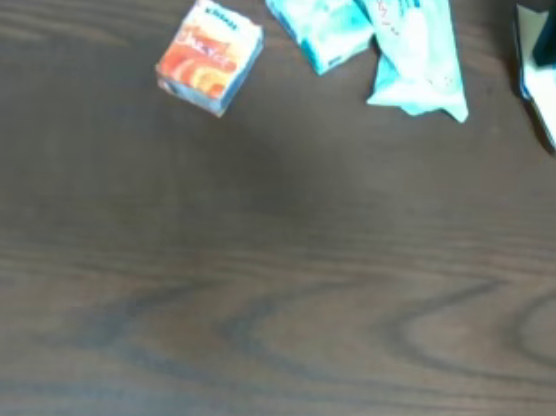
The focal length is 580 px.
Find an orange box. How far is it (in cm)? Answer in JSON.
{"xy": [219, 42], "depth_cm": 42.1}
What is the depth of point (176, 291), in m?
0.405
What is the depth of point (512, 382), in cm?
43.7
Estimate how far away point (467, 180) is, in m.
0.465
